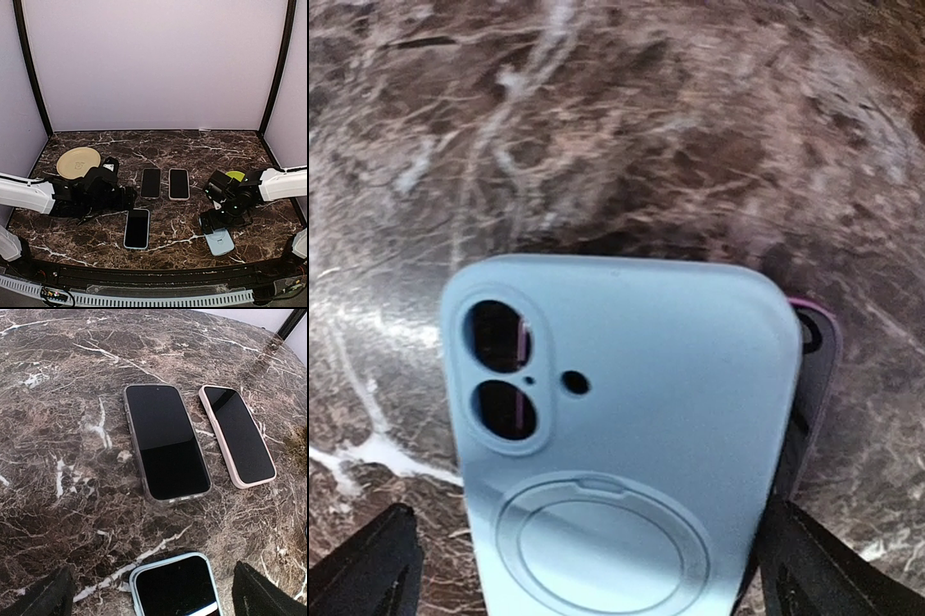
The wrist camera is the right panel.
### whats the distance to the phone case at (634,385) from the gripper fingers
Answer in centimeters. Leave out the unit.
3.9

